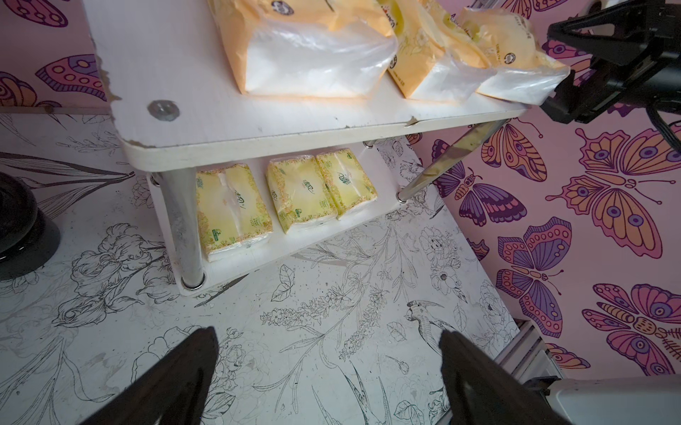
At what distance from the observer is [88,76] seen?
1.390 ft

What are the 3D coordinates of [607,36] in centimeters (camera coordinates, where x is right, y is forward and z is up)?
(26.6, 22.8, 15.4)

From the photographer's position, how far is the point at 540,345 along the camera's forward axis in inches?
24.45

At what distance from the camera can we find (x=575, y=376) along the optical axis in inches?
23.23

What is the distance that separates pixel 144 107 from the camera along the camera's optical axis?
0.341 feet

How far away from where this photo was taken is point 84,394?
287mm

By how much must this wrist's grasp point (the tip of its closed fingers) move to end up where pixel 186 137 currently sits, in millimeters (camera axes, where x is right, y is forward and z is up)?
(-63, 10, 80)

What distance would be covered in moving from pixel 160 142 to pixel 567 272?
81.2cm

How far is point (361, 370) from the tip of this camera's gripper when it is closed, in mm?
398

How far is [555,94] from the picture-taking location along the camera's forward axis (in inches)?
12.07

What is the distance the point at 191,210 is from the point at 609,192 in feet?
2.467

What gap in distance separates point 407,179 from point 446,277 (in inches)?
10.93

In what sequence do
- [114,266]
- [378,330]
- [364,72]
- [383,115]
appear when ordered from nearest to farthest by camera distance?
1. [364,72]
2. [383,115]
3. [114,266]
4. [378,330]

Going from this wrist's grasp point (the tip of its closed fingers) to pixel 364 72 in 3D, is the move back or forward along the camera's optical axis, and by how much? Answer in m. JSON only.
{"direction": "forward", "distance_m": 0.051}

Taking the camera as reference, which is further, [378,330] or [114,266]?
[378,330]

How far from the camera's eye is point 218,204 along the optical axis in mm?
338

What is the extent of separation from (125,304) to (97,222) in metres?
0.133

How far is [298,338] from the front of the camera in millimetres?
407

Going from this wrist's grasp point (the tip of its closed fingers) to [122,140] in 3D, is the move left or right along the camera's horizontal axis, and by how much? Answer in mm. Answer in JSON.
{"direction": "left", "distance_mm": 83}

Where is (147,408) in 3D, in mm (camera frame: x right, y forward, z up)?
(-46, 59, -47)

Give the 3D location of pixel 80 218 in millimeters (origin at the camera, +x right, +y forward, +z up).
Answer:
(-381, 363, -14)

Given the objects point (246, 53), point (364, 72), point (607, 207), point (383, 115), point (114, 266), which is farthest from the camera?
point (607, 207)

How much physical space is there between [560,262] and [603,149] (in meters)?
0.252

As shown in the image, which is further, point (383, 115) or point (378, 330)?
point (378, 330)

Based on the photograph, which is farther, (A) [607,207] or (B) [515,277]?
(B) [515,277]

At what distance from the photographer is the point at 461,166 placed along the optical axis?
0.730 m

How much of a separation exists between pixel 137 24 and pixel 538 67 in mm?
377
